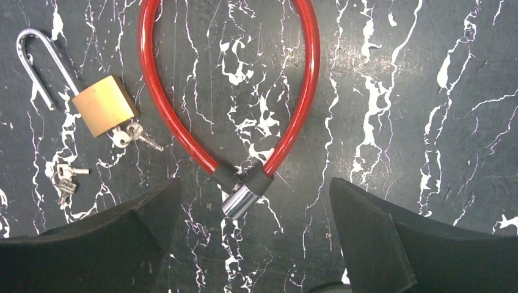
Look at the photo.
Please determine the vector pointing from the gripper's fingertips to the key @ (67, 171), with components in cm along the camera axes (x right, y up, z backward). (-21.8, -0.8, -15.9)
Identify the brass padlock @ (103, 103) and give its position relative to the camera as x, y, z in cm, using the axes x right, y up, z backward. (-15.5, 4.6, -26.2)
